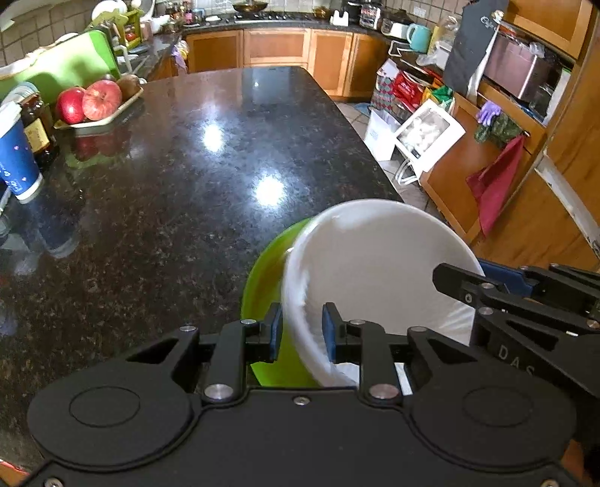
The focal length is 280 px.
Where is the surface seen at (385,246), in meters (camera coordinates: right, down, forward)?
(0.057, 0.002, 0.188)

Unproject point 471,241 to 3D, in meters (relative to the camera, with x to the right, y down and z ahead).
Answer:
(1.031, -0.011, 1.493)

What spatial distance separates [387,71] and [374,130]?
2.353ft

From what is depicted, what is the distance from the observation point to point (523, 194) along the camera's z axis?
1.06m

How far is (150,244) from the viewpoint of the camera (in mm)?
254

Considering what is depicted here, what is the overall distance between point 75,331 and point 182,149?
0.906 feet

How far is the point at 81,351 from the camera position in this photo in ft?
0.58

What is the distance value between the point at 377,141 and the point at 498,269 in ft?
7.05

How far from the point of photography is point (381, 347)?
8.2 centimetres

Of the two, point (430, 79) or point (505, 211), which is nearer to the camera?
point (505, 211)

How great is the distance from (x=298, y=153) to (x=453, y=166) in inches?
59.74

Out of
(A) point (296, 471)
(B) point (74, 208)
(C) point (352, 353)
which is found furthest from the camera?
(B) point (74, 208)

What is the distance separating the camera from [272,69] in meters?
0.57

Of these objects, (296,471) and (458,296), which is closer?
(296,471)

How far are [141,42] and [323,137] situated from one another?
2173 millimetres

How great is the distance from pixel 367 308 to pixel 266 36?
2649mm

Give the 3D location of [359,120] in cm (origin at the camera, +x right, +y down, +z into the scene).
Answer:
(55.9, -122.6, 254.8)

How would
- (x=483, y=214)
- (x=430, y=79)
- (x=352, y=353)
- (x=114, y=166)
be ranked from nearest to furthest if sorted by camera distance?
(x=352, y=353)
(x=114, y=166)
(x=483, y=214)
(x=430, y=79)

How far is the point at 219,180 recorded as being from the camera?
0.32m

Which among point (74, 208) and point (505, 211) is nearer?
point (74, 208)

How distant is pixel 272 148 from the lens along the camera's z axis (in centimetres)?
36.5

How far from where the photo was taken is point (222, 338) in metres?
0.09

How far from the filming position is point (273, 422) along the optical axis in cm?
5.1
